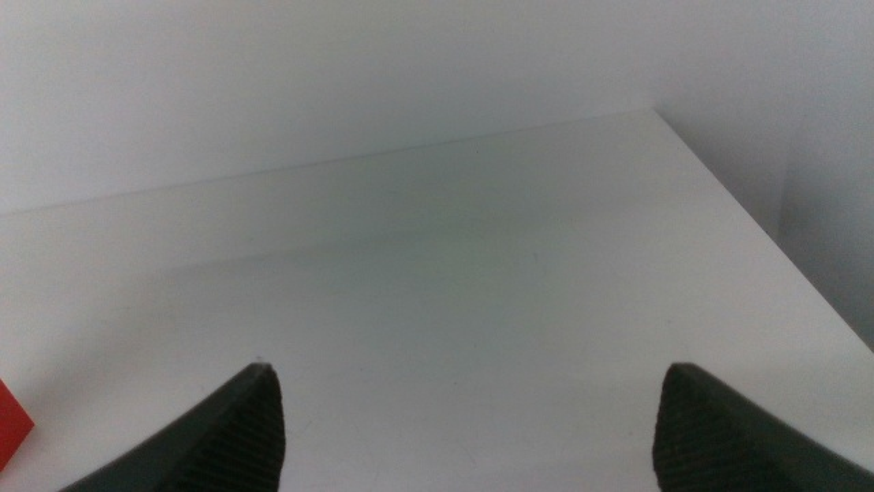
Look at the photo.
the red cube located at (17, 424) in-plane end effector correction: left by 24.8cm; down by 14.8cm
